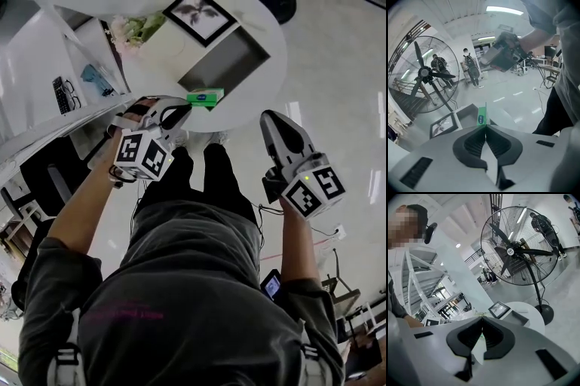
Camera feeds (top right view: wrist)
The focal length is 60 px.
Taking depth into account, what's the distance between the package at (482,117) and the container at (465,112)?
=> roughly 0.254m
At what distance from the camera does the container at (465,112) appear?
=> The camera is 0.337m from the container at (465,112).
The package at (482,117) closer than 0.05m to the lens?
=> No.
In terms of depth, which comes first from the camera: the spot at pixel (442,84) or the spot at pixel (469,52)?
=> The nearer one is the spot at pixel (442,84).
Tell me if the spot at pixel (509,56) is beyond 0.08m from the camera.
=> Yes.
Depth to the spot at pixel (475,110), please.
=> It's roughly 0.351m from the lens.
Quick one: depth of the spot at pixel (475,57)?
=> About 2.794m from the camera.
